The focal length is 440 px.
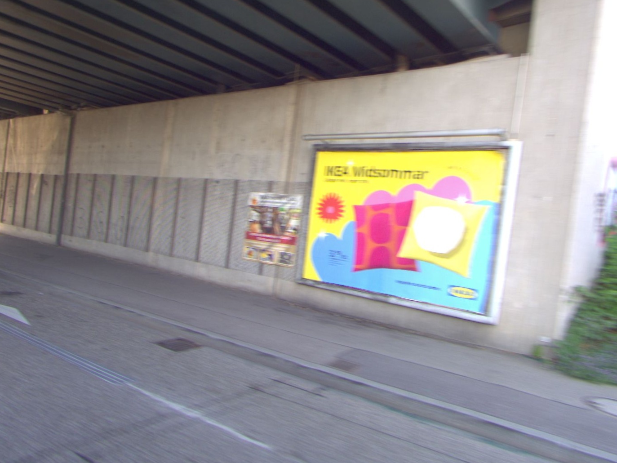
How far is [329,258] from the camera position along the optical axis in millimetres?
8659

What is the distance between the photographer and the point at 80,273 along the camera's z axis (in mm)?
9979

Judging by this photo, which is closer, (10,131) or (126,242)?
(126,242)

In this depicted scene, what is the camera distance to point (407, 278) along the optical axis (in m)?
7.68

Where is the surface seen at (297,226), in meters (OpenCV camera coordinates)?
(-0.22, -0.09, 9.30)

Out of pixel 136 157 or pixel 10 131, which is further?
pixel 10 131

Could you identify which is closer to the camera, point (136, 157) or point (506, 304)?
point (506, 304)

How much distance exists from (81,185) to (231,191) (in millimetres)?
6958

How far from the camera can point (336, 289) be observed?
845cm

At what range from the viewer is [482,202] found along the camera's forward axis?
7.03m

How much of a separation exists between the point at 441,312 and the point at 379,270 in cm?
131

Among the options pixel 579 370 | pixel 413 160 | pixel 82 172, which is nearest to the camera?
pixel 579 370

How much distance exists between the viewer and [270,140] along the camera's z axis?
390 inches

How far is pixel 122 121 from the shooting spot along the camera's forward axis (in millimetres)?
13463

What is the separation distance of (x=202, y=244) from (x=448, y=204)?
615 cm

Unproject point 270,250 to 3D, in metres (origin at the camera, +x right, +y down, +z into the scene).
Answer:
(-0.82, 0.40, 9.57)

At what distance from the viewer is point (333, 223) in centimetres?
864

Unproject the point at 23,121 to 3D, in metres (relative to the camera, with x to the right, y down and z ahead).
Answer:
(-11.19, -4.14, 17.49)

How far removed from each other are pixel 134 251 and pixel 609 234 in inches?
445

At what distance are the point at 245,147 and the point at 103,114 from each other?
650cm

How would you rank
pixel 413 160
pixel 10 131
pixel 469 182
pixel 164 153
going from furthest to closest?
pixel 10 131
pixel 164 153
pixel 413 160
pixel 469 182

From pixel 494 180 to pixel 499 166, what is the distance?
0.21m

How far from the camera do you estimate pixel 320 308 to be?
8.75 meters
